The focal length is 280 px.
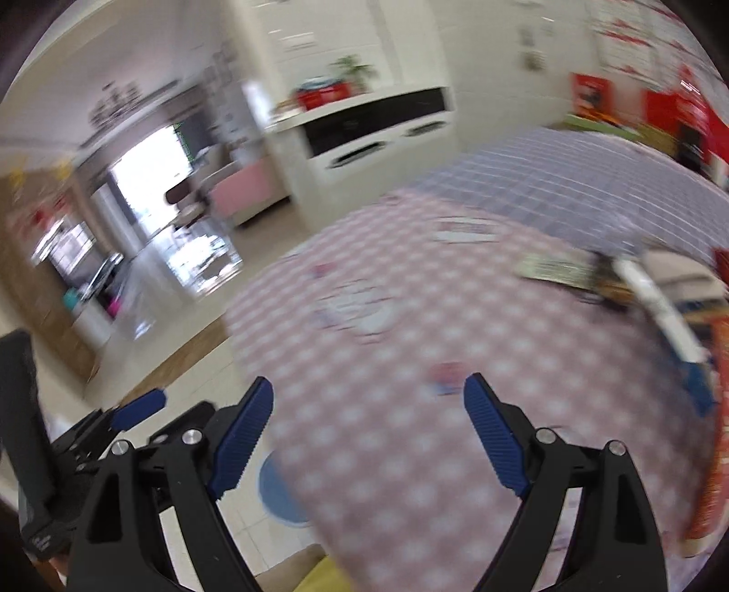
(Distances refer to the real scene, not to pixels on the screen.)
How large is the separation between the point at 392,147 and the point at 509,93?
0.661 meters

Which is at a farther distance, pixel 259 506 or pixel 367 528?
pixel 259 506

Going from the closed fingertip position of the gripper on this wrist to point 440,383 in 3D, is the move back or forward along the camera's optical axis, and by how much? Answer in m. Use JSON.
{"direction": "forward", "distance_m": 0.047}

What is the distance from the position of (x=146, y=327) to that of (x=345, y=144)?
217.7 centimetres

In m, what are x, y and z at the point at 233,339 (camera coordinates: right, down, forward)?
(-0.138, 0.035, 0.267)

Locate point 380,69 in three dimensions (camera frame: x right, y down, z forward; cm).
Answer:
(8.1, -136.0, 119.2)

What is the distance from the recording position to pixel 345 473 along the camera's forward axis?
149mm

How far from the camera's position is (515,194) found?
12.74 inches

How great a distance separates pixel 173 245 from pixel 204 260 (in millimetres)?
1532

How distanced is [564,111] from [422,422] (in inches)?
53.35

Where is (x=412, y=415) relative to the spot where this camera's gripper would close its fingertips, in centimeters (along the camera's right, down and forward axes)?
(2.8, 3.3, 3.7)

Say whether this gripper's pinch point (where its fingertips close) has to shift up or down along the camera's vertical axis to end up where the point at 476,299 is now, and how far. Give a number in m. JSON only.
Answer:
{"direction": "up", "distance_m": 0.041}

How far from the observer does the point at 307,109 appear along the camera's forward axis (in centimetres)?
93.9

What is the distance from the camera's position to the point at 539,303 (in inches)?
7.71

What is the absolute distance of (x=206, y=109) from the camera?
3888 millimetres

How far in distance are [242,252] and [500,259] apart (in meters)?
2.315

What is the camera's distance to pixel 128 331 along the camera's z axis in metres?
1.970

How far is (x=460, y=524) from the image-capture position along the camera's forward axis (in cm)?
10.9

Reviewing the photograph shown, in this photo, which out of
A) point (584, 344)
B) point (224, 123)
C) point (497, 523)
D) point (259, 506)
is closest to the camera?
point (497, 523)

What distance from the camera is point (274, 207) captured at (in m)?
2.767

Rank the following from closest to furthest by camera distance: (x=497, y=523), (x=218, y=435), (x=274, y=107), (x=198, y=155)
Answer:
(x=218, y=435) → (x=497, y=523) → (x=274, y=107) → (x=198, y=155)

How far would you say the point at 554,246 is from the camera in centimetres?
23.5

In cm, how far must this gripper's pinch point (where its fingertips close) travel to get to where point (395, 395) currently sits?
5.9

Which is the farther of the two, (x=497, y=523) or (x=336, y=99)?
(x=336, y=99)

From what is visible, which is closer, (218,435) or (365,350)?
(218,435)

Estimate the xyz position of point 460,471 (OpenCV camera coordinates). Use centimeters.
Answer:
(5.3, 9.4, 13.2)

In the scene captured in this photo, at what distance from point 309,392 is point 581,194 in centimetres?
42.6
